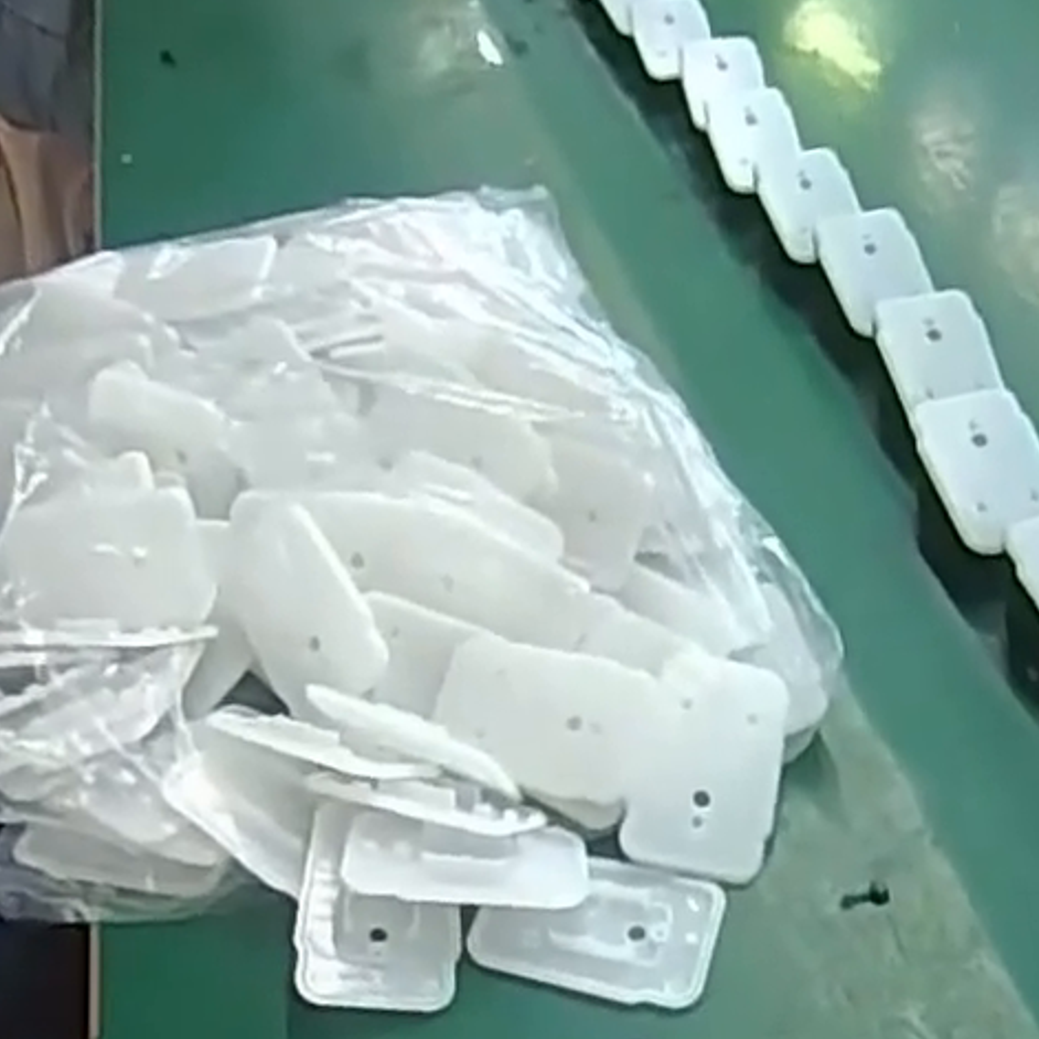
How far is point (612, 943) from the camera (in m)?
0.419
